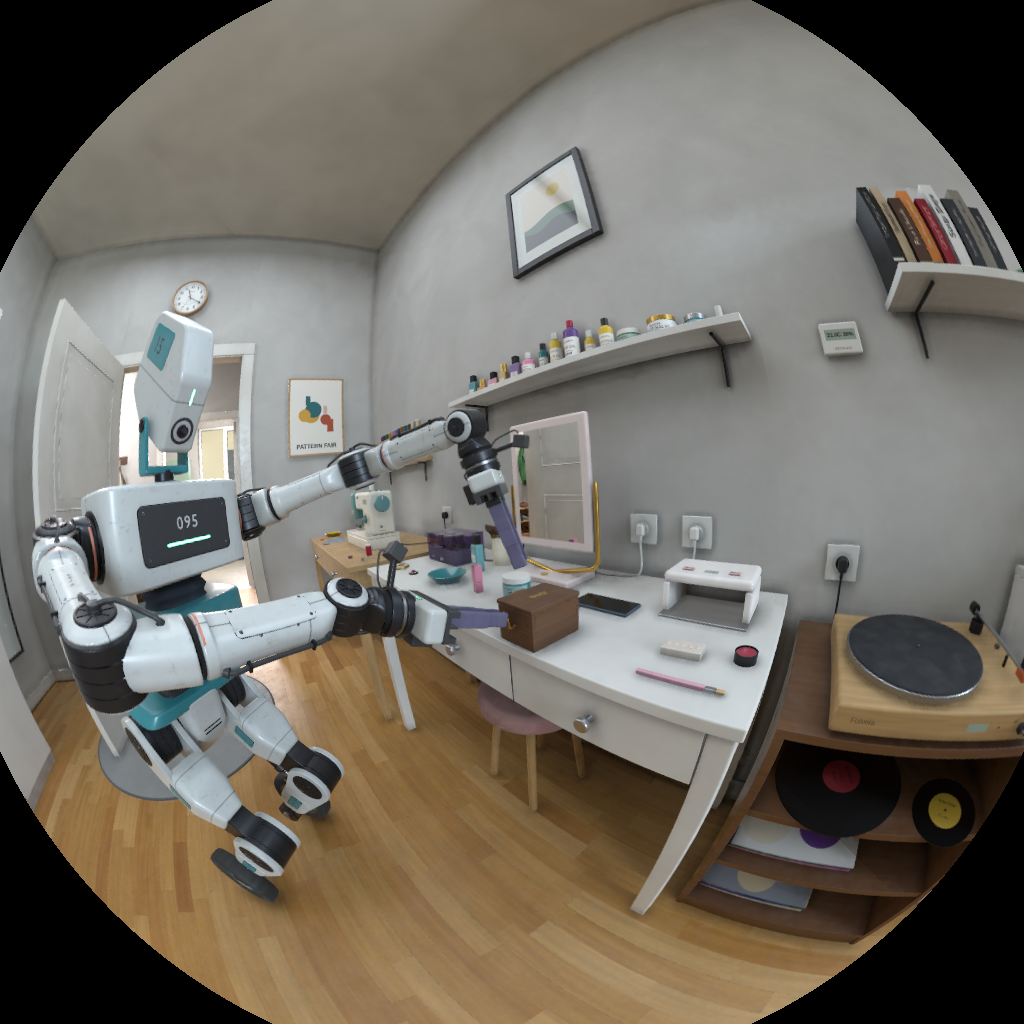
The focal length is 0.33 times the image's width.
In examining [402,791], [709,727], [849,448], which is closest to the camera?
[709,727]

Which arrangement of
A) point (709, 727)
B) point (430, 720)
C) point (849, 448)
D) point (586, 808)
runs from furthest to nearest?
point (430, 720), point (586, 808), point (849, 448), point (709, 727)

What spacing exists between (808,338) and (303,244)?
326.6 centimetres

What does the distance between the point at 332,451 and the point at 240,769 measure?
2080mm

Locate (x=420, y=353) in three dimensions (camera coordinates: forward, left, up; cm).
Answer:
(176.3, 52.5, 90.9)

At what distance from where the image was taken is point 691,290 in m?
0.68

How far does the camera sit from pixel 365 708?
54.48 inches

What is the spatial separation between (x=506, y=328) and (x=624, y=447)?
708 mm

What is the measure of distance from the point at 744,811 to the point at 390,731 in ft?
4.55

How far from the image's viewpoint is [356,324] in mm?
2247

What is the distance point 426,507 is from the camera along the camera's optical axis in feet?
6.14

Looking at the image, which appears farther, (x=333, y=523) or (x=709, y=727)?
(x=333, y=523)

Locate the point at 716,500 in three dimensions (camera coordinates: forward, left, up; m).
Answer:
(0.743, -0.509, 0.029)

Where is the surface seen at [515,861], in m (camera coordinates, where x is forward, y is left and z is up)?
(0.607, -0.010, -1.000)

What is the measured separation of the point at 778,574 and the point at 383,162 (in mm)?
2878

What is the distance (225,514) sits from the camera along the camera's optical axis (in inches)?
19.04

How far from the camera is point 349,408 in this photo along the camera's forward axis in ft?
7.52

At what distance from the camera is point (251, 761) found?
855 mm

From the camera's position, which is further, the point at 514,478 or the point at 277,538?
the point at 277,538

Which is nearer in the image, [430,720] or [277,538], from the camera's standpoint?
[430,720]

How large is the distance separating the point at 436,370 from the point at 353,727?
180.6 cm

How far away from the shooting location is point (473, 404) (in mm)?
1317

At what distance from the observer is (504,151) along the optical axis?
3.403 feet
